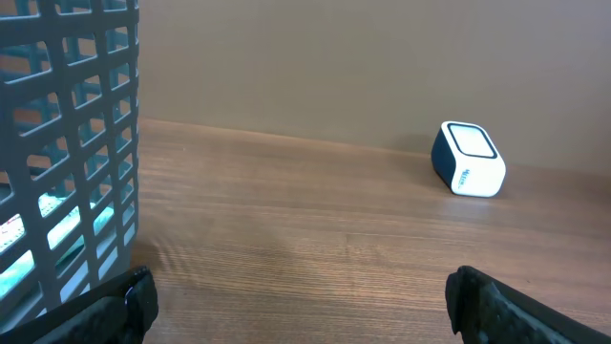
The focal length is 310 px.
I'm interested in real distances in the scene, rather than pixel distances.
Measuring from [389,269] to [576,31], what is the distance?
0.545 meters

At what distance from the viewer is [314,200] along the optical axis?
0.445m

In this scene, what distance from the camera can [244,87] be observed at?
58.2cm

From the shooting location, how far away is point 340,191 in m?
0.475

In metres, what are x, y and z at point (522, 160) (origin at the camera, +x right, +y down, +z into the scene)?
(0.467, -0.028, 0.664)

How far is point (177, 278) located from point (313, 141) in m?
0.387

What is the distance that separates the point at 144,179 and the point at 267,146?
21.7cm

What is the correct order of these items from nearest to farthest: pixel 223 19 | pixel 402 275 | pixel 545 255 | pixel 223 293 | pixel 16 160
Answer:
pixel 16 160 → pixel 223 293 → pixel 402 275 → pixel 545 255 → pixel 223 19

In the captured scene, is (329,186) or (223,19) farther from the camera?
(223,19)

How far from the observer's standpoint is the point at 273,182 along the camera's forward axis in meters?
0.471

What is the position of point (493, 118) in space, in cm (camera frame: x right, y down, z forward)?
(37.3, -10.8, 61.4)

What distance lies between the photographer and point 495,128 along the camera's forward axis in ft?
2.052

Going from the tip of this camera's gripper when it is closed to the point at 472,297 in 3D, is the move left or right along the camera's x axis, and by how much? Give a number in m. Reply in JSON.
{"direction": "right", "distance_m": 0.048}

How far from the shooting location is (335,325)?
27.7cm

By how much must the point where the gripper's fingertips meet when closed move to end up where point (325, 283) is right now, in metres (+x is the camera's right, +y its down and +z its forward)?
(0.020, 0.080, 0.223)

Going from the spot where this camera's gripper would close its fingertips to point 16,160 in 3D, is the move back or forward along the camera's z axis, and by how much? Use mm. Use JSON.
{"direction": "forward", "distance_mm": 28}

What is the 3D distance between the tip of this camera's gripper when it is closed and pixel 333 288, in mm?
235

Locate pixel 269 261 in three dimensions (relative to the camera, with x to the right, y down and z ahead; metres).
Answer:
(-0.040, 0.095, 0.333)

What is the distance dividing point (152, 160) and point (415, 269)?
1.331 ft

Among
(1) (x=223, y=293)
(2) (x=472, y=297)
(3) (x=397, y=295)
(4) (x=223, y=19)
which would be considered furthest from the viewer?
(4) (x=223, y=19)

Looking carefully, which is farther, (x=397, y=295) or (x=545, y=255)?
(x=545, y=255)

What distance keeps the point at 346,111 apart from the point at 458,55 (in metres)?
0.222

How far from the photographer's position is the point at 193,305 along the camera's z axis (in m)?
0.275

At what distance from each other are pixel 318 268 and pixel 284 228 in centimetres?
7.1

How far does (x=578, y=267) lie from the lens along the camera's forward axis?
395 mm

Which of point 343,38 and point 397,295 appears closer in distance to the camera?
point 397,295

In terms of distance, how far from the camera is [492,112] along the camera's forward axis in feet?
1.993
